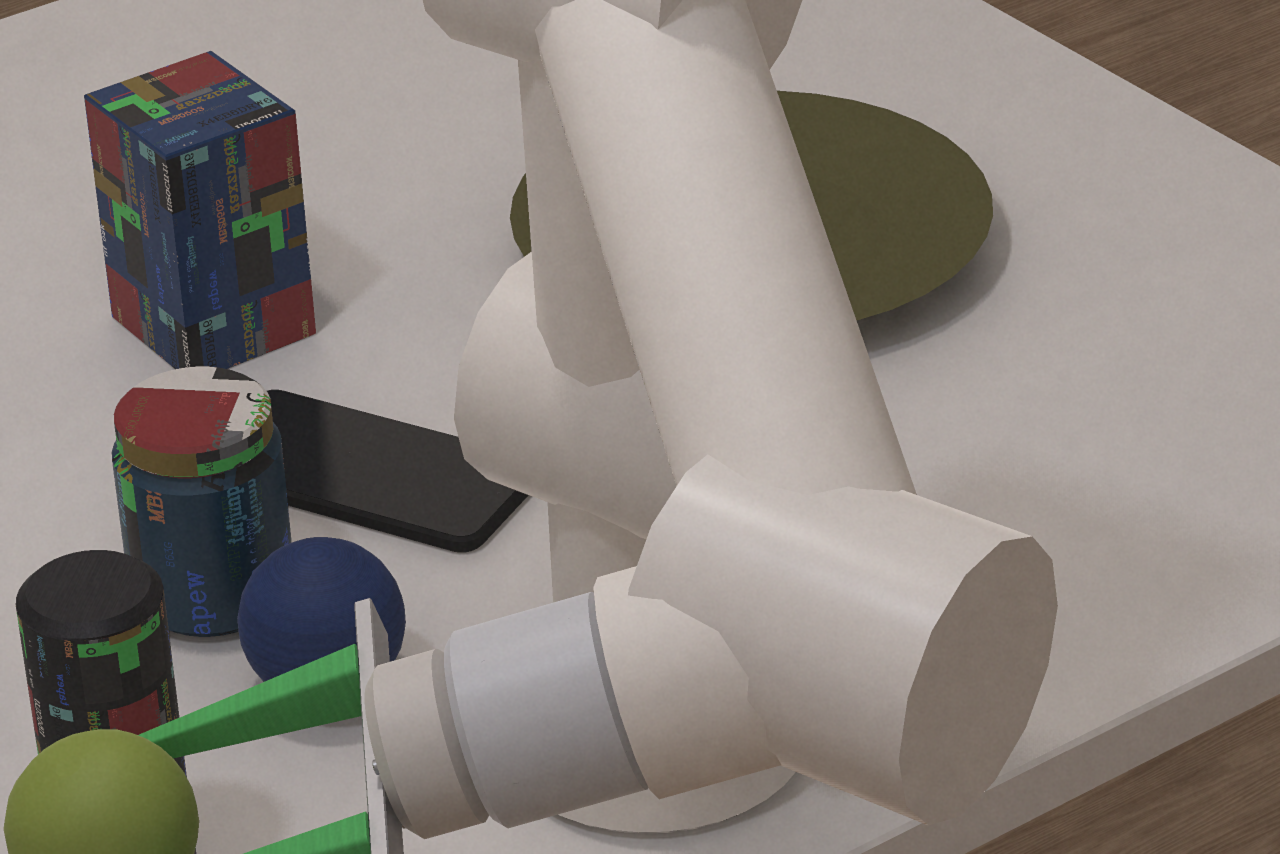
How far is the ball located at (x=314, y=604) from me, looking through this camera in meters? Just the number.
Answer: 1.51
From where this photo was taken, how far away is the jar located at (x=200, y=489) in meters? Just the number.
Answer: 1.55
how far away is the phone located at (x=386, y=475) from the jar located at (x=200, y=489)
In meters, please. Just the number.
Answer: 0.14
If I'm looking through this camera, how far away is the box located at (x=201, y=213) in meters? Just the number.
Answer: 1.72
